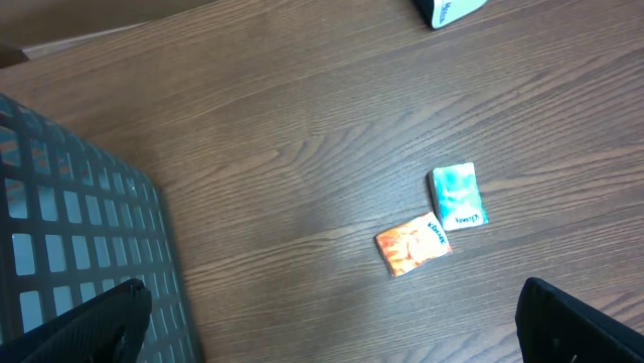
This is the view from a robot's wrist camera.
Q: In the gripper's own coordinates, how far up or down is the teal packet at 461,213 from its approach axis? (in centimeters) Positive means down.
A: 12.5
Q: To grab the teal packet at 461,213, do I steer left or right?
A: right
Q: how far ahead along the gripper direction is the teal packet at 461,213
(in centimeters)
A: 25.1
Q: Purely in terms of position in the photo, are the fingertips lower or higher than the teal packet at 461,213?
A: lower
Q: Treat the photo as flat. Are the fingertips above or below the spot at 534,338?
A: above
